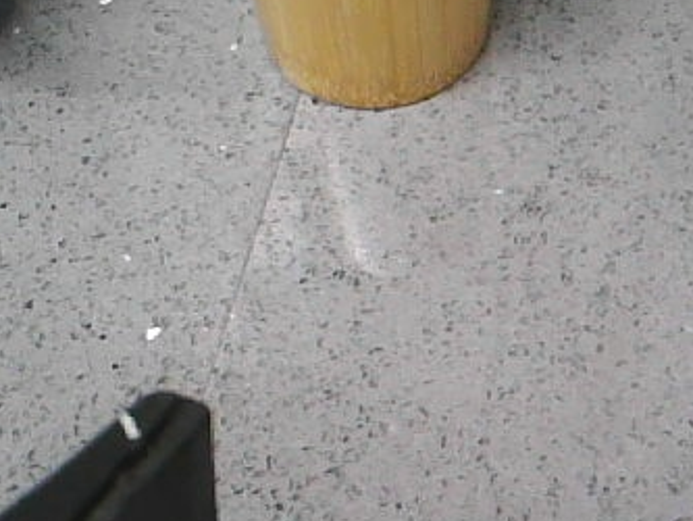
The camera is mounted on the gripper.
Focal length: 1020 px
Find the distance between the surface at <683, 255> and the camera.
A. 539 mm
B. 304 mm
B.
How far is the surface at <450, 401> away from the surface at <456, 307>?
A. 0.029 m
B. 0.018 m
A.
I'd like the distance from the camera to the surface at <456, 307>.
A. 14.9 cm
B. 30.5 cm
B.
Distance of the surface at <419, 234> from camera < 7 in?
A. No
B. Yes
A.
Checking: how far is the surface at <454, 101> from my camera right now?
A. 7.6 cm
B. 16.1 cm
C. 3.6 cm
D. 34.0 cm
D.
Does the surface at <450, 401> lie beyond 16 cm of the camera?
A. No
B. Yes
B.
